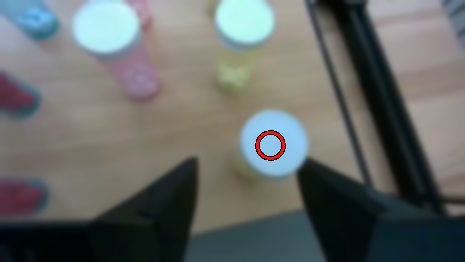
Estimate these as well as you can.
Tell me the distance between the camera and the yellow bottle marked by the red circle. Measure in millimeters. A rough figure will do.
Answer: About 89 mm
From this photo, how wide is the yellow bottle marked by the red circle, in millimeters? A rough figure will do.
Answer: About 26 mm
